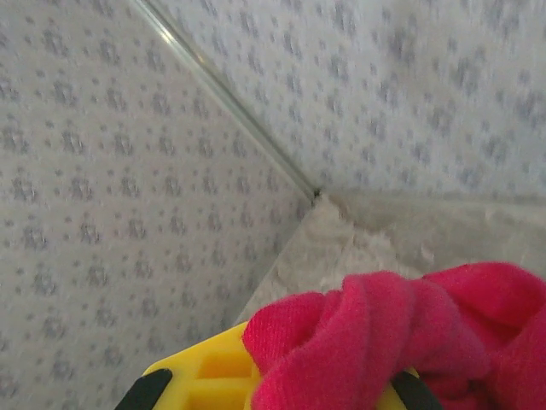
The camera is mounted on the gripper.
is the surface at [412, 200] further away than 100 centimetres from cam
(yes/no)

No.

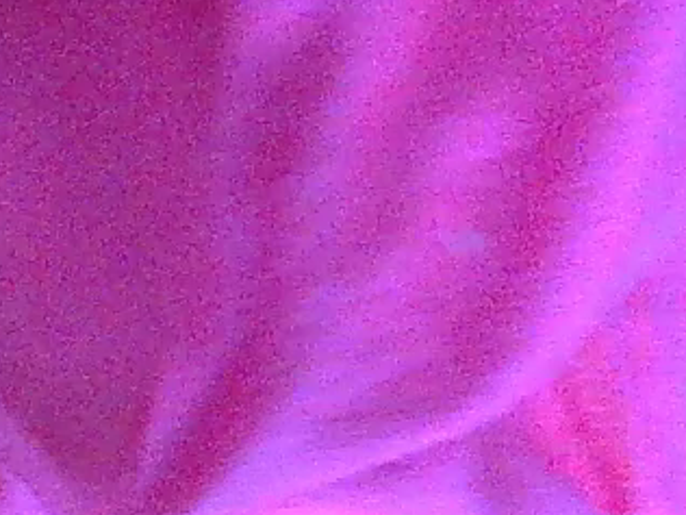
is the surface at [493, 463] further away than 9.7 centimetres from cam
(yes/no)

Yes.

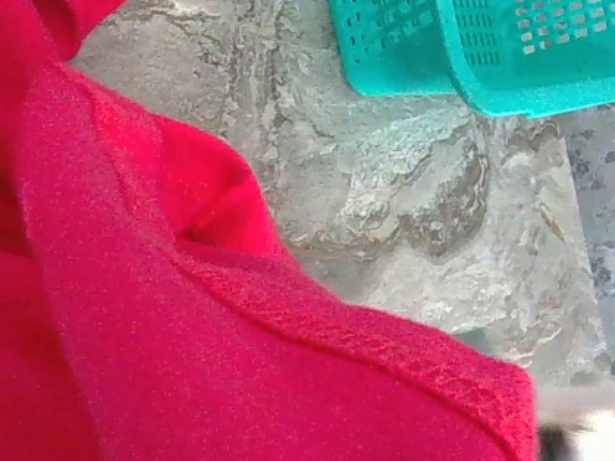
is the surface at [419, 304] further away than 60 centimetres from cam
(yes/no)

No.

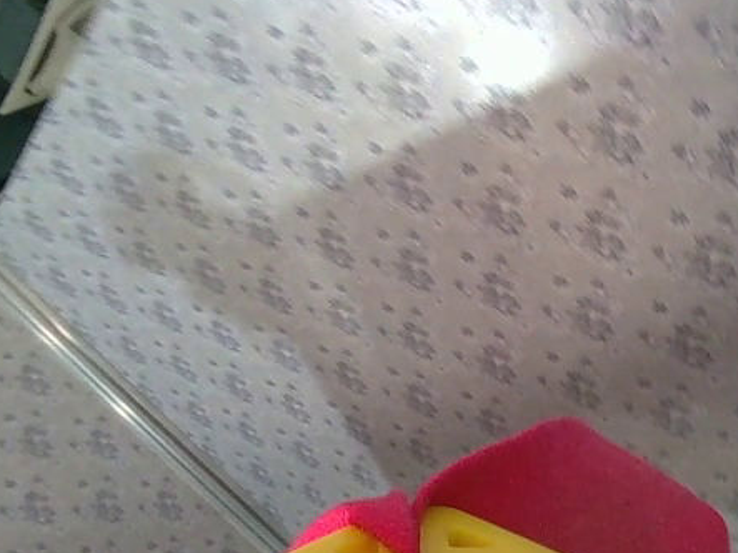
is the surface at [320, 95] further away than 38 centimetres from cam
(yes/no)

Yes.

